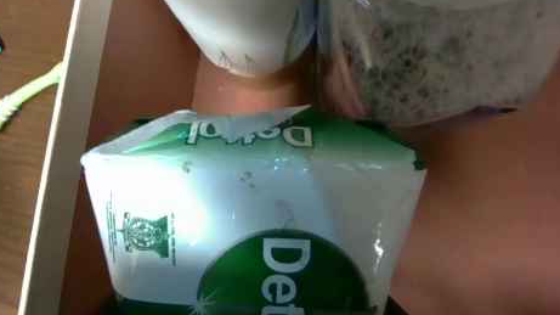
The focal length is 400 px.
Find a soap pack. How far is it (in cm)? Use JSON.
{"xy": [255, 226], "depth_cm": 6.1}
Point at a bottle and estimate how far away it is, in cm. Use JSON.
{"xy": [230, 7], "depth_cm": 9.3}
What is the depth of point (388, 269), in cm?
6.4
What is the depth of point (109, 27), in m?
0.107
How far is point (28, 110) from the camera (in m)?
0.198
